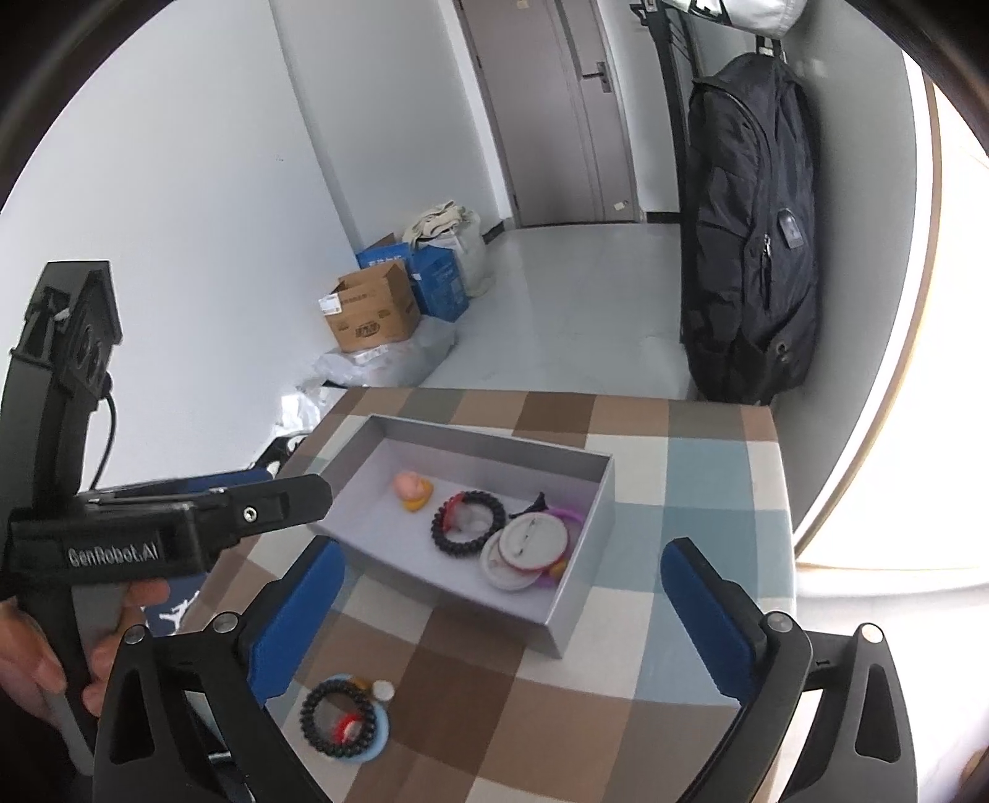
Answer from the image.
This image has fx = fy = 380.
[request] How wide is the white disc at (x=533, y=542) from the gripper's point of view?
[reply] about 0.041 m
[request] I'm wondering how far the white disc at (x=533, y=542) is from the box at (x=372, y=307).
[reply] about 1.066 m
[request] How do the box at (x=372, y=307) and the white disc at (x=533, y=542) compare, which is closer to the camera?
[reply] the white disc
